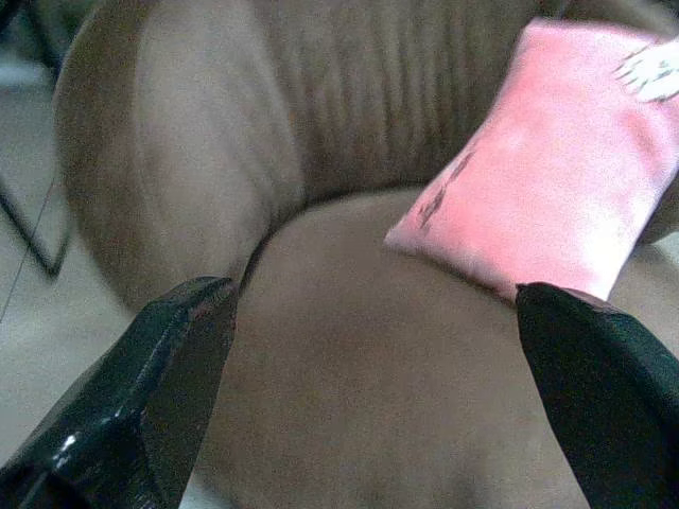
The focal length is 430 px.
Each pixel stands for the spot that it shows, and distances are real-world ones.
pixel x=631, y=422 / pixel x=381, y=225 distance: 0.591 m.
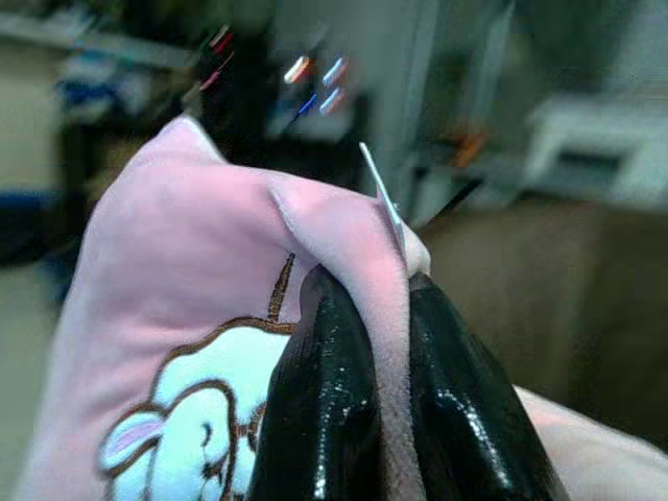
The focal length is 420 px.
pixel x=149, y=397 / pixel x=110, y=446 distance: 0.019 m.
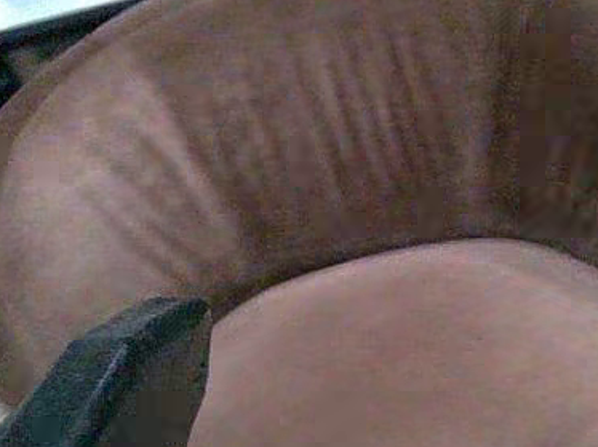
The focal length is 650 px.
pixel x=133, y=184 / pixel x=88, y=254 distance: 0.096 m.
